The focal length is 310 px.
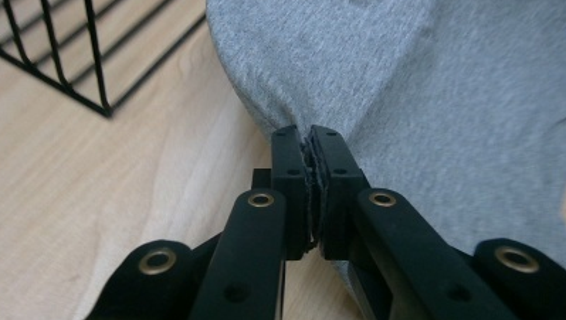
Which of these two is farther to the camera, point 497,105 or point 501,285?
point 497,105

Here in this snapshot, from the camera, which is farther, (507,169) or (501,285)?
(507,169)

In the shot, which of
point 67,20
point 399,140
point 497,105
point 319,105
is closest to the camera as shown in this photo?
point 319,105

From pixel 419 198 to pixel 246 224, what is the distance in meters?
0.109

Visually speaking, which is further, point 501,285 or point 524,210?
point 524,210

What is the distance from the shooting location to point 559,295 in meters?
0.051

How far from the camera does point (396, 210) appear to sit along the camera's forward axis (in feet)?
0.232

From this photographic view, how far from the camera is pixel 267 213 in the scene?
0.071 m

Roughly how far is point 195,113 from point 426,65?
0.136 m

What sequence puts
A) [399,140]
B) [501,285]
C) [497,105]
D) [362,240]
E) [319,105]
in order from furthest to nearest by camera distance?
[497,105]
[399,140]
[319,105]
[362,240]
[501,285]

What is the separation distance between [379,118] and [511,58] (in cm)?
11.2

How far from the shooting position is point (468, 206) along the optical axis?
148 mm

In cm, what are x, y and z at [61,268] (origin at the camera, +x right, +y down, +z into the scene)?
(-9.8, 4.8, 13.5)

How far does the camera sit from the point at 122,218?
0.145 metres

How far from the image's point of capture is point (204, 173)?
0.157 meters

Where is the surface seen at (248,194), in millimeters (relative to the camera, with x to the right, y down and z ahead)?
(-9, 9, 78)

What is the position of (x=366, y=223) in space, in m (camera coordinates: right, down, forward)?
(0.019, 0.014, 0.069)

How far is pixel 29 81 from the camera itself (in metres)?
0.179

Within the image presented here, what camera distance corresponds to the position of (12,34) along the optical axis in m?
0.193

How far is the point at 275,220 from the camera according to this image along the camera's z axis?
2.69 inches

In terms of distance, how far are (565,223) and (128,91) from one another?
23.7 centimetres

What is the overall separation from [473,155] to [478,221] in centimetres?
3.9

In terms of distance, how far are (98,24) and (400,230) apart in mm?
225
